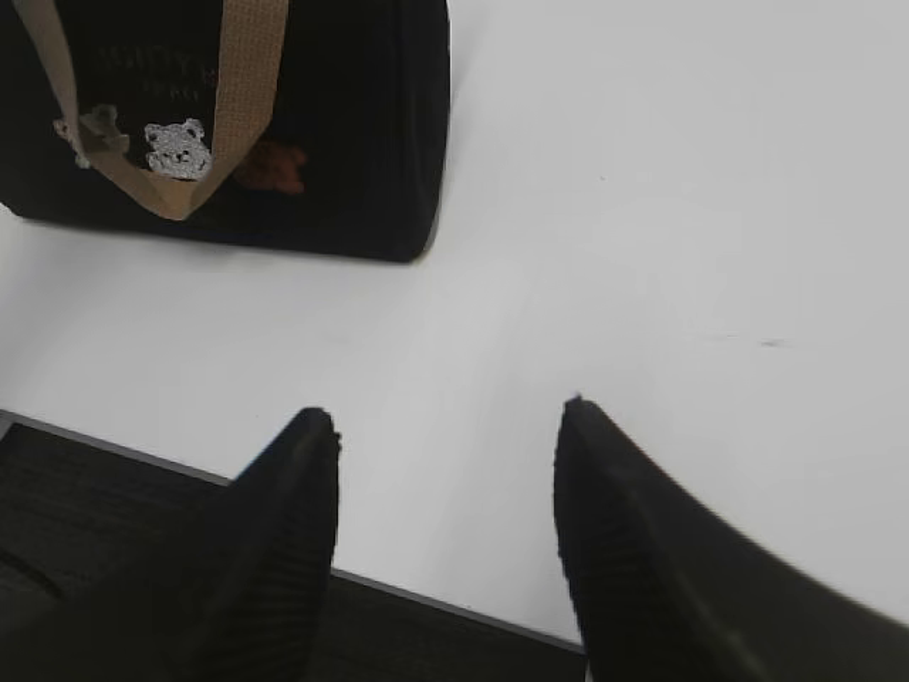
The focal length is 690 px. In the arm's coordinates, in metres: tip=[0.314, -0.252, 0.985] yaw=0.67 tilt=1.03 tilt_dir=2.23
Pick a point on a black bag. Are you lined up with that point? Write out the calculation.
Black bag: at (355, 128)
Spot straight below the gripper: (430, 659)
Error right in the image ≈ -0.039 m
Error up in the image ≈ 0.223 m
Image right, in the arm's axes = (cos(yaw), sin(yaw)) = (cos(0.67), sin(0.67)) = (0.784, 0.621)
Image up, in the arm's axes = (-sin(yaw), cos(yaw)) = (-0.621, 0.784)
Move = error right × image right + error up × image up = -0.039 × (0.784, 0.621) + 0.223 × (-0.621, 0.784) = (-0.169, 0.151) m
Target = tip + move = (0.314, -0.252) + (-0.169, 0.151) = (0.145, -0.101) m
Length of the move = √((-0.169)² + 0.151²) = 0.227 m
Lined up (within 0.02 m)? 0.227 ≥ 0.02, so no
